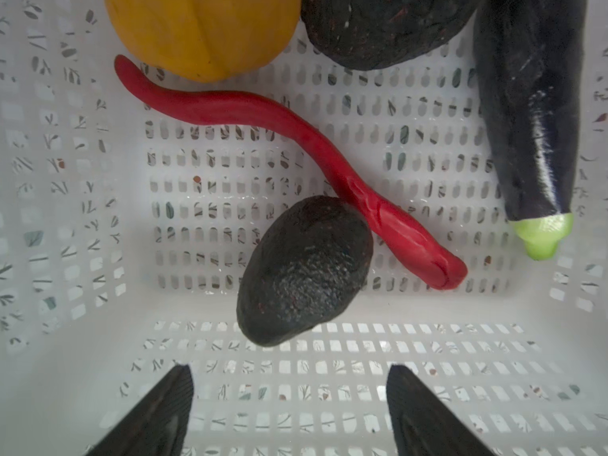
Query: Checking: how far is the white basket @ (32, 238) from my camera right now?
Result: Roughly 12.2 cm.
Query: What distance separates pixel (456, 427) from the camera?
Result: Roughly 6.4 cm.
Query: Depth estimate for the red chilli @ (227, 103), please.
Result: Roughly 14.4 cm.
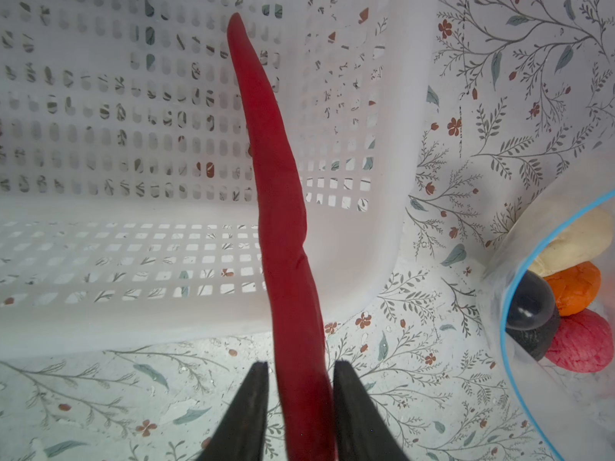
Query: Checking: how far is the cream ball @ (580, 239) from my camera right now?
Result: Roughly 24.6 cm.
Query: What distance separates the white basket @ (113, 319) from the camera?
Result: Roughly 10.1 cm.
Query: Depth estimate for the counter @ (73, 398), please.
Result: Roughly 19.6 cm.
